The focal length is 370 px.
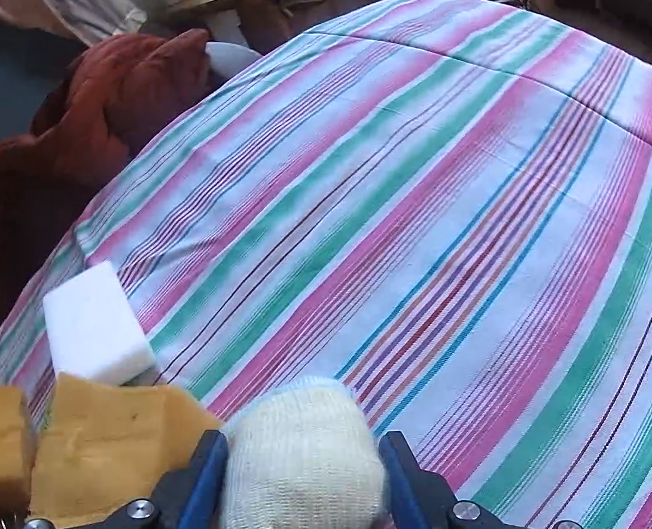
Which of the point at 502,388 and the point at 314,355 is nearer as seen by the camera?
the point at 502,388

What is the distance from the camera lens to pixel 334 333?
180mm

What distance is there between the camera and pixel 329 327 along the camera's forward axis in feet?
0.597

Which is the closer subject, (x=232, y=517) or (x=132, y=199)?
(x=232, y=517)

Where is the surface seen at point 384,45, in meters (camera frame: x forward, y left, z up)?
(0.316, -0.059, 0.221)

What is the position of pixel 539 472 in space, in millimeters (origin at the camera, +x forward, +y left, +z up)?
(116, -92, -80)

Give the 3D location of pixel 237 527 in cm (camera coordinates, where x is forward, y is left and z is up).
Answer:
(8.4, 2.5, -7.5)

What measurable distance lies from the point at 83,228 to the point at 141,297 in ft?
0.490

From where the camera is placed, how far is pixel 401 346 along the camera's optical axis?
16.6cm

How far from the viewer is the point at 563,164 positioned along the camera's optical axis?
0.193 metres

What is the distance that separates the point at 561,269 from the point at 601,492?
10.8 cm

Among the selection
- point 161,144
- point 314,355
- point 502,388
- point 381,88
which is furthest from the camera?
point 161,144

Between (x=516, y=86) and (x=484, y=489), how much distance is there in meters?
0.279

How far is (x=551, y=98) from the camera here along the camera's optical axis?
22.6 cm

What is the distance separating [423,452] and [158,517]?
112 mm

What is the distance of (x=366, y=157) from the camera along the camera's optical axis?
237mm

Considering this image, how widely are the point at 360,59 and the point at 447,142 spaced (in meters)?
0.150

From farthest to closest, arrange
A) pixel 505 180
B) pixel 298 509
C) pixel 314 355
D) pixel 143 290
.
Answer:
pixel 143 290
pixel 505 180
pixel 314 355
pixel 298 509

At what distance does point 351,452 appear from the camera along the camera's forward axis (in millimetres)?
100

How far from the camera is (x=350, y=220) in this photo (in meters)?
0.213

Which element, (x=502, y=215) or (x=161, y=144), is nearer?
(x=502, y=215)

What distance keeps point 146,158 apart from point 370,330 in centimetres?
29.1

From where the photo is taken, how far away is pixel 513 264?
0.558ft
